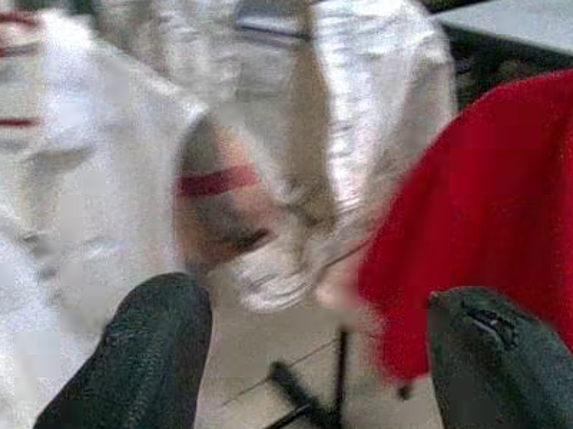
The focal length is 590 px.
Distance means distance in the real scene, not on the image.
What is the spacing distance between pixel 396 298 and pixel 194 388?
40.6cm

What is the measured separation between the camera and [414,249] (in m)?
0.449

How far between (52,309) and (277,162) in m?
0.290

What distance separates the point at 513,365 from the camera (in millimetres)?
71

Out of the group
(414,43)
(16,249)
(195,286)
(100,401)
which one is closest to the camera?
(100,401)

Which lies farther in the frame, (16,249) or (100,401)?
(16,249)

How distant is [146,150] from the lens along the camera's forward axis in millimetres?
428

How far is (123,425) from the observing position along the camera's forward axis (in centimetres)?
6.0

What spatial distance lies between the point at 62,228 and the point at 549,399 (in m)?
0.439

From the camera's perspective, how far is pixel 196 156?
16.89 inches

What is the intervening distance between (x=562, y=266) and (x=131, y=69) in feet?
1.010

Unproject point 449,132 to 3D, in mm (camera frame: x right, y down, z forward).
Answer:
(113, -56, 414)

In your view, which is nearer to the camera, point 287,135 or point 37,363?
point 37,363

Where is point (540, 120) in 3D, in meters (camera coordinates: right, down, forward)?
(0.152, -0.056, 0.358)

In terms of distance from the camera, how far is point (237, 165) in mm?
431

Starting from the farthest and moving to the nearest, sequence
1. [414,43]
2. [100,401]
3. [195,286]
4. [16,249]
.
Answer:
[414,43] → [16,249] → [195,286] → [100,401]

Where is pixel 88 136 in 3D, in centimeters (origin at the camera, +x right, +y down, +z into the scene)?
(-14.3, -5.6, 42.1)

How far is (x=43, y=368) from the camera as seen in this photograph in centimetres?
39.4

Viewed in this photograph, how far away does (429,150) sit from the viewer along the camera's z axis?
1.408 feet

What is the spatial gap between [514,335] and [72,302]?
0.452 metres

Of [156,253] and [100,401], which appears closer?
[100,401]

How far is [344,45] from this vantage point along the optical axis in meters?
0.526

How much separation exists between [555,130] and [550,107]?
1.4 cm
